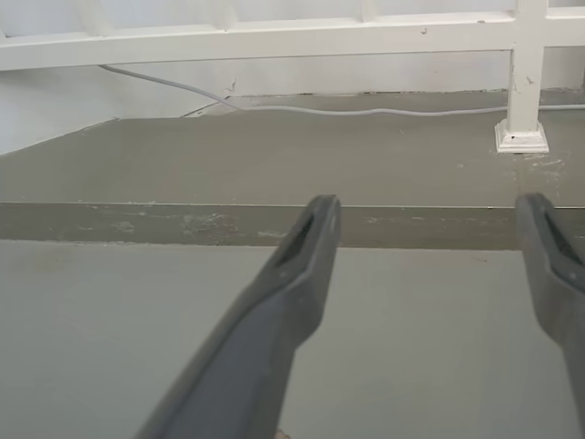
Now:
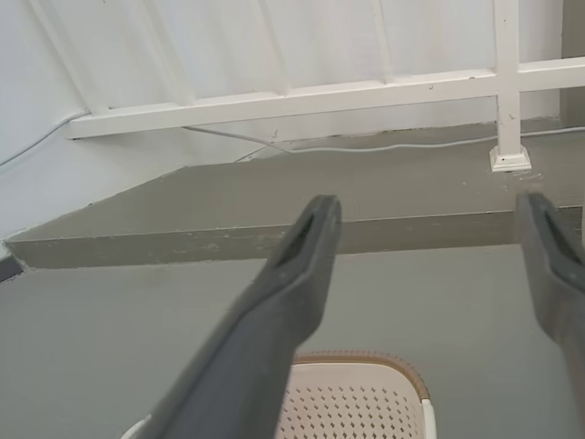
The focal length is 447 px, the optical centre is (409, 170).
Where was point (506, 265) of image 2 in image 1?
[506, 278]
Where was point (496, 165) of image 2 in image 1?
[503, 145]
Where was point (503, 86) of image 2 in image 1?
[522, 38]
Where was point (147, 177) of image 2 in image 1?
[65, 129]
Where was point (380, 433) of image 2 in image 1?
out of view
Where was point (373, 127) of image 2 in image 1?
[352, 86]
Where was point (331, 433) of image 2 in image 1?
out of view
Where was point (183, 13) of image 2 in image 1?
out of view
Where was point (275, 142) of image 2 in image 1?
[230, 95]
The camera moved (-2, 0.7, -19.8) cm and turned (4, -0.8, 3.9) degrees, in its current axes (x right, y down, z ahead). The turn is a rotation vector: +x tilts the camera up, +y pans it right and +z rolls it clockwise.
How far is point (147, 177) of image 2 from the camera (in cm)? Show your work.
In image 1: (65, 129)
Lens distortion: too large to triangulate
Depth ≈ 101.3 cm
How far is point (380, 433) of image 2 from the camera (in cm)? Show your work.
In image 1: out of view, so can't triangulate
Depth ≈ 49.5 cm
